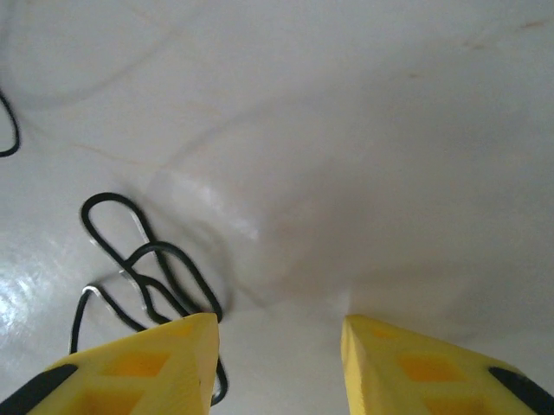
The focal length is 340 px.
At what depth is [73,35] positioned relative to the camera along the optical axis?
103 mm

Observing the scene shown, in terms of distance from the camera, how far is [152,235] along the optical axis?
0.374ft

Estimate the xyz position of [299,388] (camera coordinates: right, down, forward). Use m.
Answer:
(0.008, 0.059, 0.110)

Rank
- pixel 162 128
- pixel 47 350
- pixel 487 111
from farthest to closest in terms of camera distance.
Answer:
1. pixel 47 350
2. pixel 162 128
3. pixel 487 111

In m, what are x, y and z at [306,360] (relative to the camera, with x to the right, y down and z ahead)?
(0.010, 0.048, 0.106)

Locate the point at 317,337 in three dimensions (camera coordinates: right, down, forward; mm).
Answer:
(13, 39, 102)

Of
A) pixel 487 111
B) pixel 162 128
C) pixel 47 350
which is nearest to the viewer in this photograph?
pixel 487 111

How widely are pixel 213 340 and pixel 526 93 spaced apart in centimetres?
9.1

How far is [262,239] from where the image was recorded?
0.325ft

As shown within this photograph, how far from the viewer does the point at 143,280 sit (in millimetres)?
121

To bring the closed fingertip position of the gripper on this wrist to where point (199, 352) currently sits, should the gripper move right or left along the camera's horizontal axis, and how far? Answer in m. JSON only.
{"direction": "left", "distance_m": 0.018}

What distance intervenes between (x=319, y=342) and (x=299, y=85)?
74 millimetres

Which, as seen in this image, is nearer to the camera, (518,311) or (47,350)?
(518,311)

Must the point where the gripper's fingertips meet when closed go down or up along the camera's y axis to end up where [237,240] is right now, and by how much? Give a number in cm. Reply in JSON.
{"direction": "up", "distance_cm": 2.4}

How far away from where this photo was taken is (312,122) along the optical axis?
84 mm

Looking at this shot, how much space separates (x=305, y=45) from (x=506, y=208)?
59 millimetres

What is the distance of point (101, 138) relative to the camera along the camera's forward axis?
0.11 meters

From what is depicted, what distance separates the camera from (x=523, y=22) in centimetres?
6.5

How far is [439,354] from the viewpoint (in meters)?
0.07

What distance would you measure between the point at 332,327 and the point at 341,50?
74 millimetres

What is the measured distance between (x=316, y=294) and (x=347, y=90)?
5.6cm

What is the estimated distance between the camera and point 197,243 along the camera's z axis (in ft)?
0.35

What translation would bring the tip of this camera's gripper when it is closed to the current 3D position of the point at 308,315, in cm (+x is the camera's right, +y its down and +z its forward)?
(0.9, -0.2, 0.7)

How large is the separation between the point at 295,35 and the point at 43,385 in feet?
0.28

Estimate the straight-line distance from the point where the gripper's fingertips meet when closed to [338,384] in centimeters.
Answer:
3.0

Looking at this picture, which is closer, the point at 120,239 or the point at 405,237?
the point at 405,237

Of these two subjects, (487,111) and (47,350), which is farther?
(47,350)
